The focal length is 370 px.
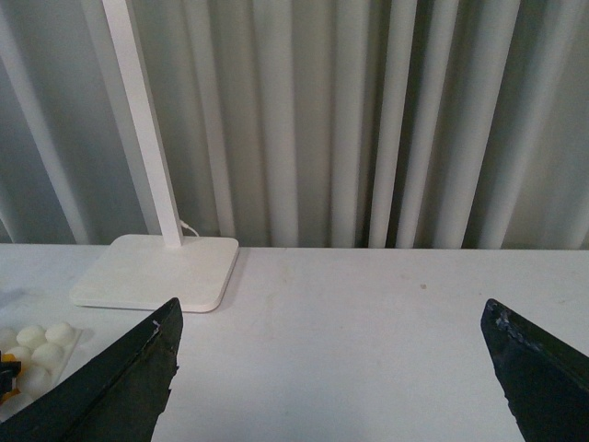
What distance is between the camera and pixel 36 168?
622 millimetres

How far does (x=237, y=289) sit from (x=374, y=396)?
0.235 m

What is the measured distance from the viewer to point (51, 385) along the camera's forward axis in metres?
0.380

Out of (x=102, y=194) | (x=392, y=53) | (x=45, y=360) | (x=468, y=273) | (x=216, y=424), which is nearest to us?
(x=216, y=424)

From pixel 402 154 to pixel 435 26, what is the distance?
0.179 metres

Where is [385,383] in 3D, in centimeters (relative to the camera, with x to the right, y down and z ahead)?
(9.5, 16.7, 38.5)

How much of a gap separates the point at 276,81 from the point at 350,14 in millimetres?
128

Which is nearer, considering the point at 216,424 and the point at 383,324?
the point at 216,424

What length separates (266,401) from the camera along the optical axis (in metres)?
0.371

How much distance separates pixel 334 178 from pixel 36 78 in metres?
0.477

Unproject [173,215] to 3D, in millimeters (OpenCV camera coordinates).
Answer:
(-183, -16, 553)

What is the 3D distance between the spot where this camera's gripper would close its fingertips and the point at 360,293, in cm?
42.5

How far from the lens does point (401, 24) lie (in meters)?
0.448

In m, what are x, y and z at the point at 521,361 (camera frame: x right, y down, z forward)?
(0.052, 0.031, 0.084)

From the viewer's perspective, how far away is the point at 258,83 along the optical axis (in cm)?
53.6

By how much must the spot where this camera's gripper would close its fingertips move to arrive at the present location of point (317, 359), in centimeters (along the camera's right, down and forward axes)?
(1.8, 12.9, 31.3)

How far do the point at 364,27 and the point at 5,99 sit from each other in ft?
1.814

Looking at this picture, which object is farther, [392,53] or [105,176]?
[105,176]

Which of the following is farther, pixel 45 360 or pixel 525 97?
pixel 525 97

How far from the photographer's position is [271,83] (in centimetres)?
51.8

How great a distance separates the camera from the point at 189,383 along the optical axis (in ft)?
1.280

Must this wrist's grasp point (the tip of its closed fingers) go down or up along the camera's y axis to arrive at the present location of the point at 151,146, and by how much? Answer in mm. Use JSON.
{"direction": "up", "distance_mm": 127}

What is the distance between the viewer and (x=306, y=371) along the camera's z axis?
0.401 meters

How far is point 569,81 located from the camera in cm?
48.8

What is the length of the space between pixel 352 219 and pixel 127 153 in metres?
0.379

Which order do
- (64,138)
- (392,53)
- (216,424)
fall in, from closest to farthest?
1. (216,424)
2. (392,53)
3. (64,138)

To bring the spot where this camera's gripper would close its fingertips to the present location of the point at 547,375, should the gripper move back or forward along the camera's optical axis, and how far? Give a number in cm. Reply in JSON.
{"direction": "back", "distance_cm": 2.4}
